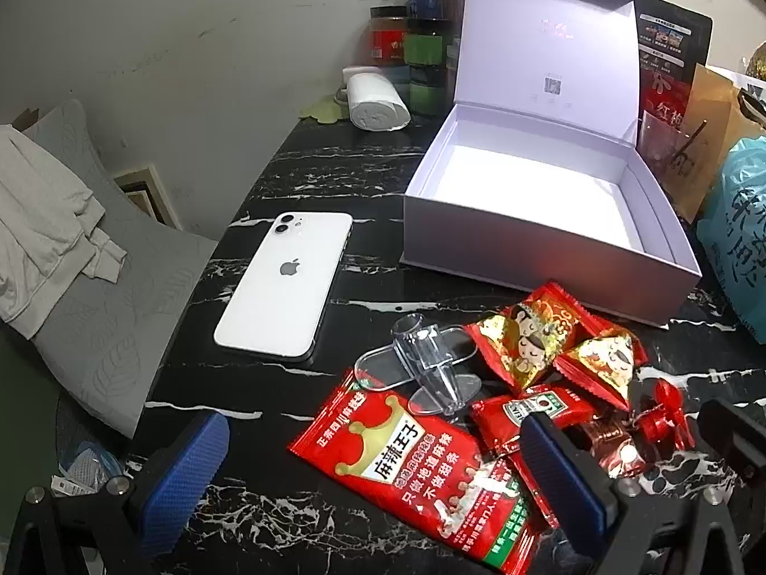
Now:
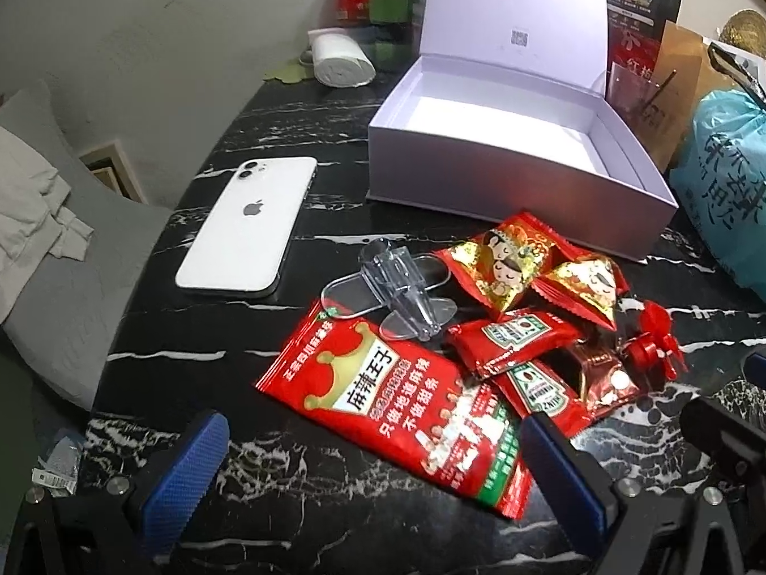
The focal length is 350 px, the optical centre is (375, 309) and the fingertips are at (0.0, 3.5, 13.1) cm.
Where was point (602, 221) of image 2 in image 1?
[627, 290]
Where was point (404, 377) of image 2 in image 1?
[428, 450]
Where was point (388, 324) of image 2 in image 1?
[416, 399]
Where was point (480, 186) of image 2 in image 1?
[511, 257]
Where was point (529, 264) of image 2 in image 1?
[552, 342]
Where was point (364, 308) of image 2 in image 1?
[394, 381]
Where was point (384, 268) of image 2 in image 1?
[415, 345]
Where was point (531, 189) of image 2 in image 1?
[560, 259]
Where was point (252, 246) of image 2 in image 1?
[288, 308]
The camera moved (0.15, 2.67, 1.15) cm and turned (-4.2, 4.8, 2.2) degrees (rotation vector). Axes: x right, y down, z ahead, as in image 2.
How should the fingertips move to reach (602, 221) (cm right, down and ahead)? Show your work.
In image 1: (627, 290)
Lens distortion: too large to triangulate
Depth by eye ≈ 20.0 cm
Right of the camera ≈ 15.8 cm
Down from the camera ≈ -6.1 cm
Offset = (right, down, depth) - fingertips = (15.8, -6.1, 20.0) - (0.0, 3.5, 13.1) = (15.8, -9.6, 6.9) cm
Would closing now pinch that exact spot? no
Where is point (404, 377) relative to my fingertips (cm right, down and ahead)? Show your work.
In image 1: (428, 450)
Lens distortion: too large to triangulate
Depth by eye ≈ 15.8 cm
Right of the camera = (x - centre x) · depth / focal length = (404 - 375) · 15.8 / 350 = 1.3 cm
Down from the camera = (y - centre y) · depth / focal length = (377 - 309) · 15.8 / 350 = 3.1 cm
Offset = (right, down, depth) - fingertips = (1.3, 3.1, 15.8) - (0.0, 3.5, 13.1) = (1.3, -0.4, 2.7) cm
Would closing now pinch that exact spot? no
